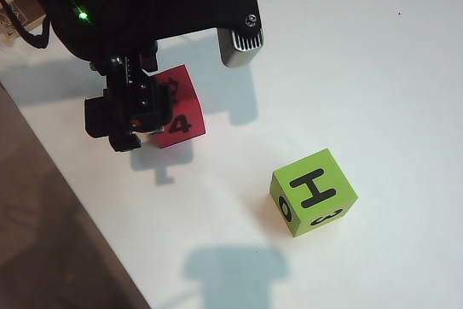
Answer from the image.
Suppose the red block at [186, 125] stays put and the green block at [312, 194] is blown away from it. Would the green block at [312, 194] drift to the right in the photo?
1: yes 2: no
1
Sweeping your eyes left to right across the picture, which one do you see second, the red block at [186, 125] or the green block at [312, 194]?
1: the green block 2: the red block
1
